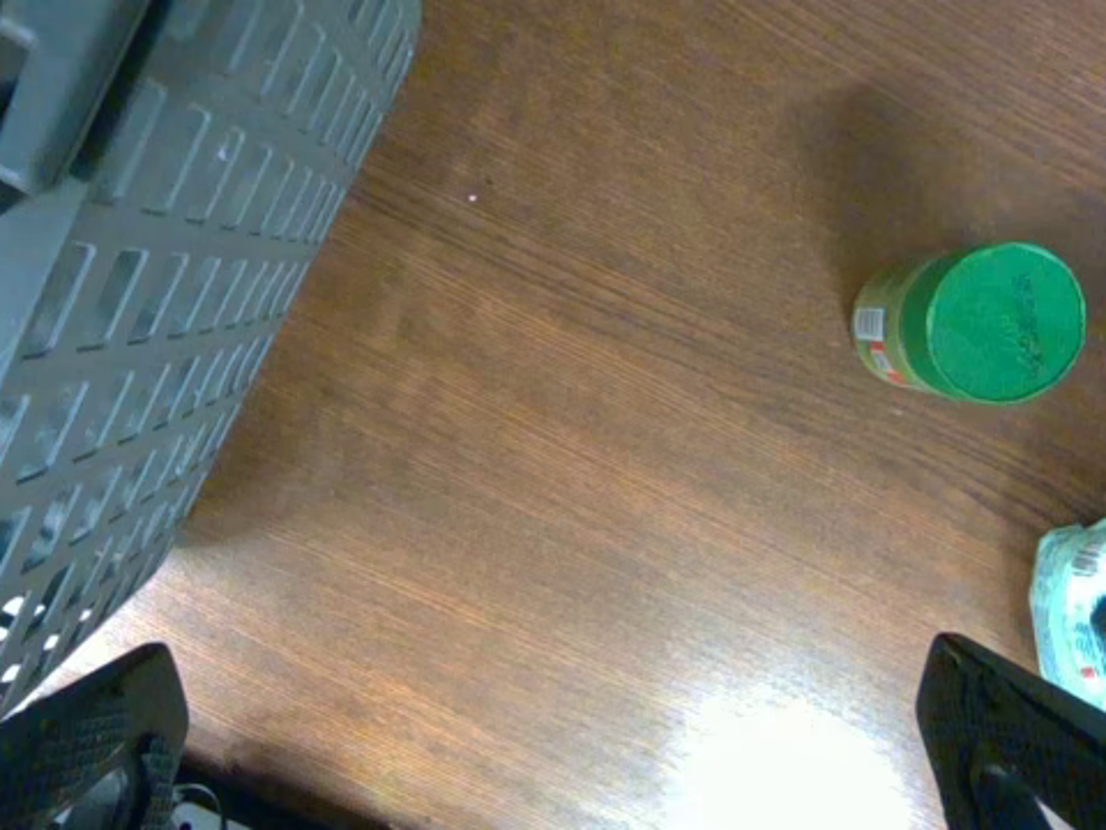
Question: Seen from the camera, does reaching the small packet at (1100, 561) from its right put the hand between the barcode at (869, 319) and the small packet at (1100, 561)?
Answer: no

Question: If you pull the green-lidded jar toward the centre of the photo, on which side of it are you, right or left?
Answer: left

Question: From the viewpoint of someone looking back toward the camera, is the small packet at (1100, 561) left of the barcode?
Answer: yes

